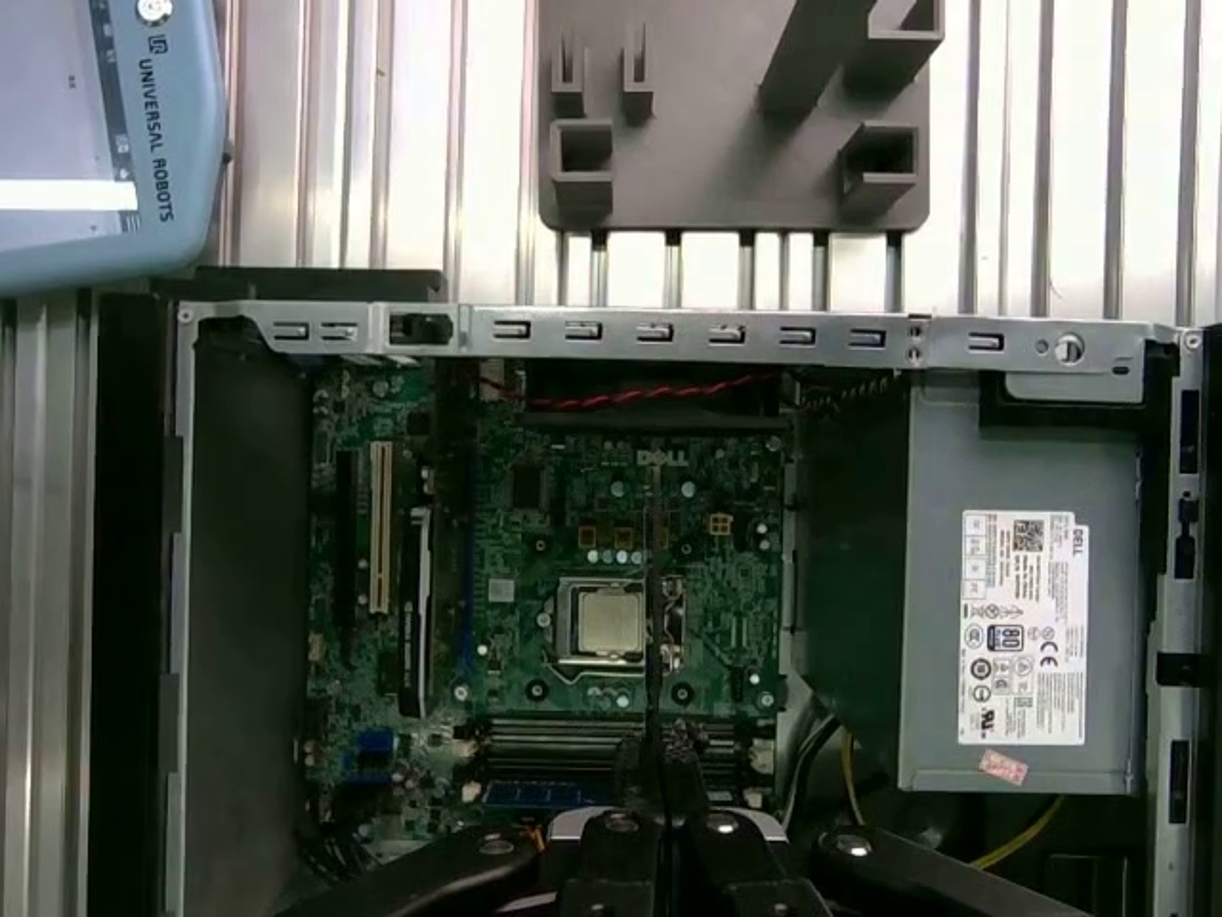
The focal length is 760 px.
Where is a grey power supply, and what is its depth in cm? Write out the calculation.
Position in the image: (1022, 612)
Edges: (969, 384), (969, 789)
Size in pixels = 789 - 384 = 405 px
Real size ~ 13.4 cm
Depth = focal length * real size / size in pixels = 760 * 13.4 / 405 = 25.1 cm
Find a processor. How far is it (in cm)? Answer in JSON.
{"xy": [608, 619], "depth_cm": 38.6}
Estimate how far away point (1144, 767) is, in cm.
24.8
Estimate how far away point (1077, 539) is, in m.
0.249
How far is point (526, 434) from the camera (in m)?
0.391
